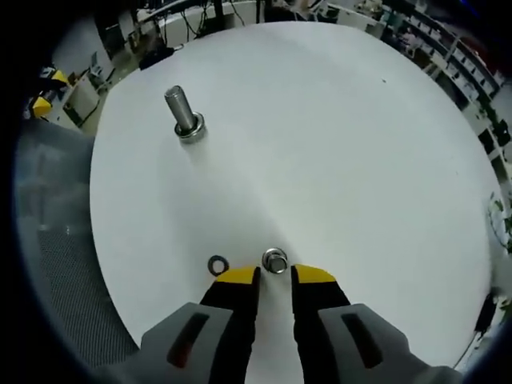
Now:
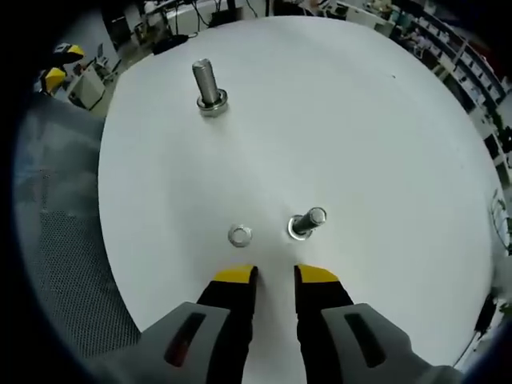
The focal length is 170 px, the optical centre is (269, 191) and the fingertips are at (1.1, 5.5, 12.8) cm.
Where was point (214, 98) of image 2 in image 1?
[191, 123]
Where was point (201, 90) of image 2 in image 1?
[176, 117]
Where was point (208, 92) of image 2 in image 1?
[183, 118]
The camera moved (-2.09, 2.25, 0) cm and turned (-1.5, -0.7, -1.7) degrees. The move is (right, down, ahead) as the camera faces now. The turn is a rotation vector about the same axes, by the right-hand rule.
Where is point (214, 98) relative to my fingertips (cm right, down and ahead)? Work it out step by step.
Same point in image 1: (191, 123)
Lens distortion: too large to triangulate
Depth by eye ≈ 15.9 cm
Right of the camera ≈ -6.0 cm
Down from the camera ≈ -10.3 cm
From the fingertips = (right, down, depth) − fingertips = (-6.0, -10.3, 15.9) − (1.1, 5.5, 12.8) = (-7.1, -15.8, 3.1) cm
If I closed now, would that point be between the fingertips? no
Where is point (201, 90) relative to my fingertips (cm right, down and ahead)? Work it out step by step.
Same point in image 1: (176, 117)
Lens distortion: too large to triangulate
Depth by eye ≈ 14.6 cm
Right of the camera ≈ -7.3 cm
Down from the camera ≈ -10.8 cm
From the fingertips = (right, down, depth) − fingertips = (-7.3, -10.8, 14.6) − (1.1, 5.5, 12.8) = (-8.4, -16.3, 1.8) cm
If I closed now, would that point be between the fingertips? no
